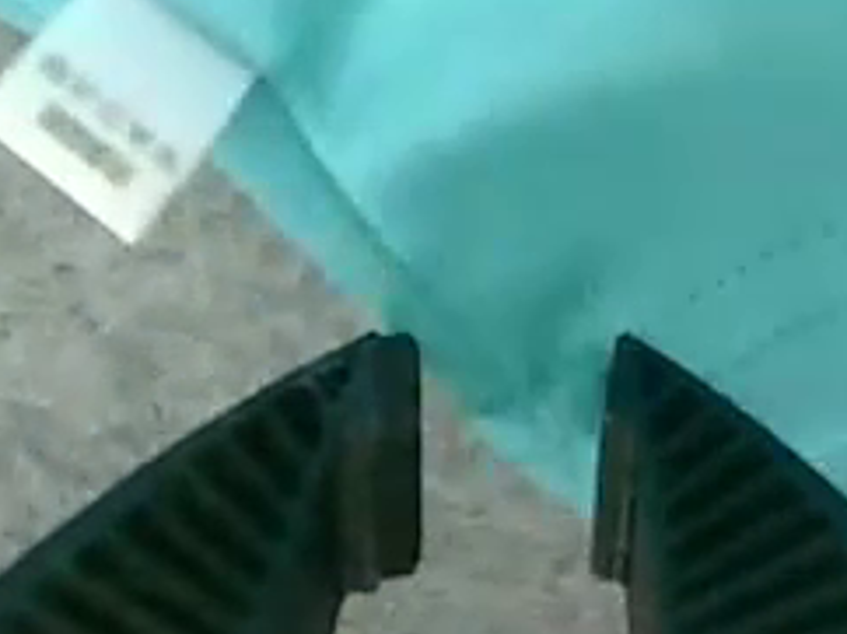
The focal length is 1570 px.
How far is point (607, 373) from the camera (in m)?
0.133
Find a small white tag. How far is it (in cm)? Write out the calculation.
Location: (113, 103)
Endpoints: (38, 36), (198, 166)
Apparent size = sqrt((198 - 38)^2 + (166 - 36)^2) = 206 px
Real size: about 1.6 cm
Distance = focal length * real size / apparent size = 1570 * 1.6 / 206 = 12.2 cm
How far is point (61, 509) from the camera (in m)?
0.158
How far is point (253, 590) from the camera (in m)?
0.100
